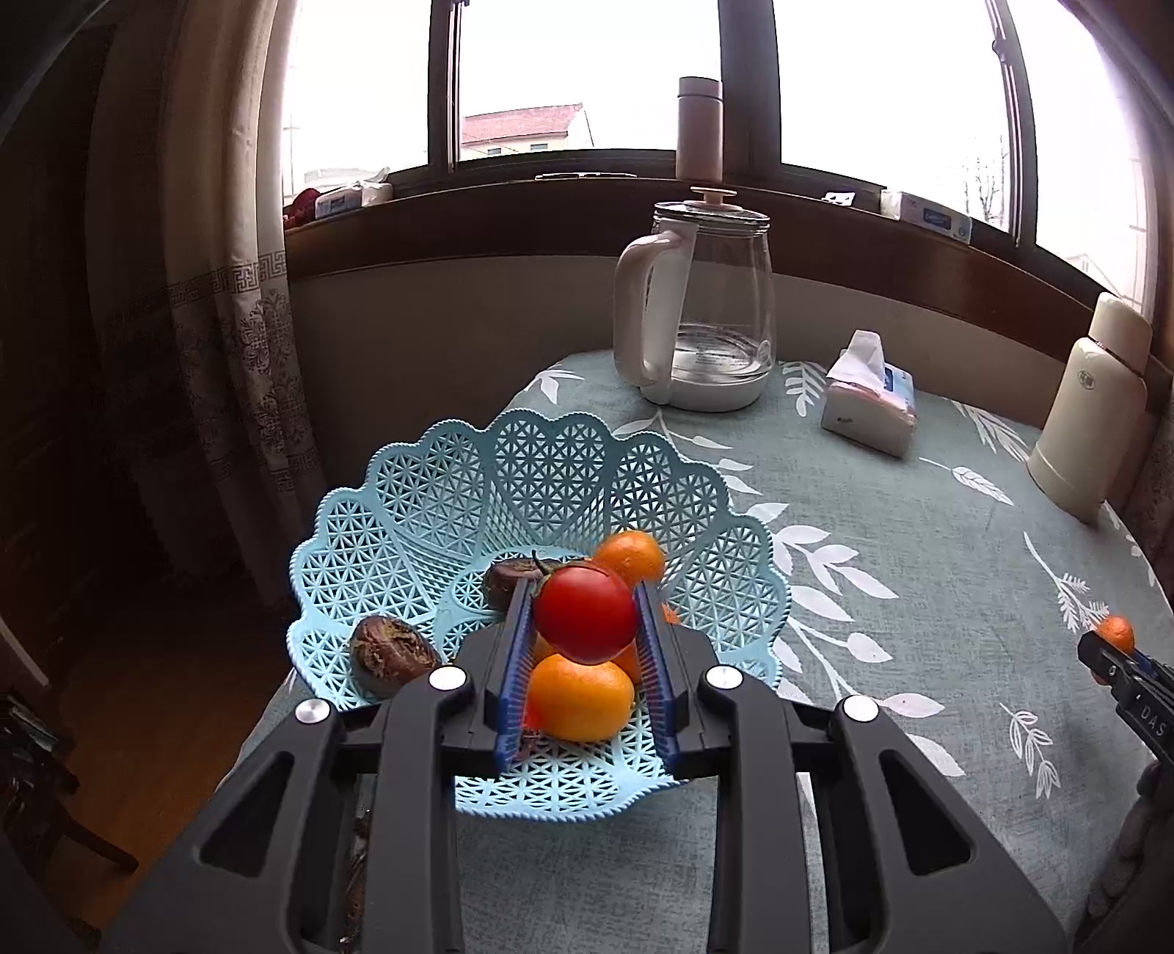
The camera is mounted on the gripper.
Which of the two, the light blue lattice basket at x=515, y=471 or the tissue pack at x=871, y=405, is further from the camera? Answer in a sentence. Answer: Between the light blue lattice basket at x=515, y=471 and the tissue pack at x=871, y=405, the greater distance from the camera belongs to the tissue pack.
Width of the red tomato at x=585, y=614 greater than 6 centimetres? Reply YES or NO. Answer: NO
Is it the red tomato at x=585, y=614 or the flask at x=698, y=130 that's closer to the camera? Answer in a sentence. Answer: Looking at the red tomato at x=585, y=614 and the flask at x=698, y=130, the camera sits closer to the red tomato.
